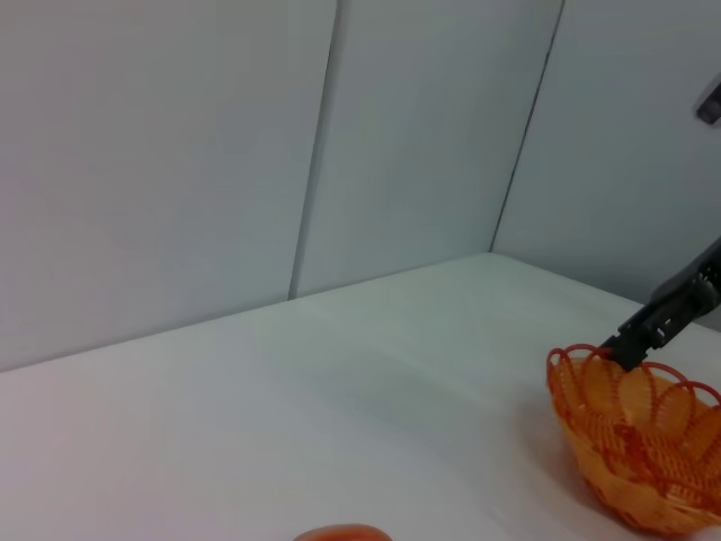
[request] what is distance between point [71, 125] and point [281, 374]
[meters] Digits only.
[reply] 0.209
[request] In this image, which is closer: point [357, 349] or point [225, 398]?
[reply] point [225, 398]
[request] As seen in the photo, which lies farther from the camera: point [281, 374] or point [509, 274]?
[reply] point [509, 274]
[request] Between point [509, 274] and point [357, 349], what's the distance? [meters] Digits only.
[reply] 0.364
[request] Depth reading at point [267, 354]? [meters] Digits only.
[reply] 0.505
[request] Next, the distance between point [225, 398] and point [267, 354]. [meters] Digits only.
[reply] 0.073
